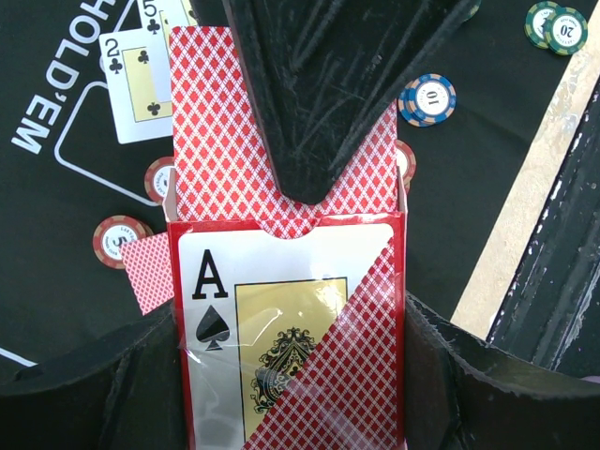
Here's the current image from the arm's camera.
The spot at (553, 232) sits 33.4 centimetres from the camera.
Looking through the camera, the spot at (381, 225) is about 11.4 centimetres away.
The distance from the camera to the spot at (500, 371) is 7.2 centimetres.
